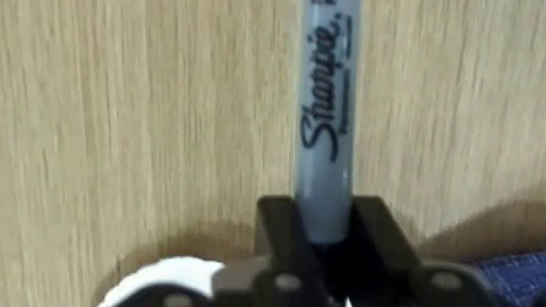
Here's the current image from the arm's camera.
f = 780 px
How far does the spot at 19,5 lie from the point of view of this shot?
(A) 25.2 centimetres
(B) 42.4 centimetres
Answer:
A
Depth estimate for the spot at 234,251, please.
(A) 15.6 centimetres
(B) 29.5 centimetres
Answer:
B
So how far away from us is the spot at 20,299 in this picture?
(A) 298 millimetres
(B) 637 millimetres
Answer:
A
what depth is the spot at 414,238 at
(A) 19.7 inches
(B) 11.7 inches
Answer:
B
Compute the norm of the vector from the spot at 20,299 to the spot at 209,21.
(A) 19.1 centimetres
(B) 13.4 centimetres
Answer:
B
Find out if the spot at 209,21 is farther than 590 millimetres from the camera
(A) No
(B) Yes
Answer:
A
